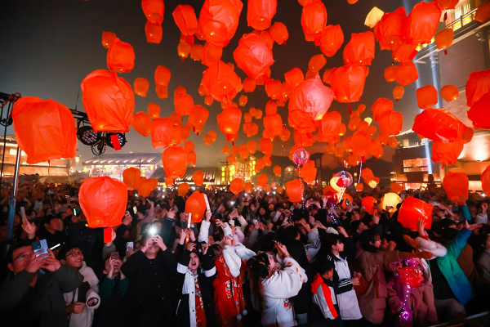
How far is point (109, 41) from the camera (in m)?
4.637
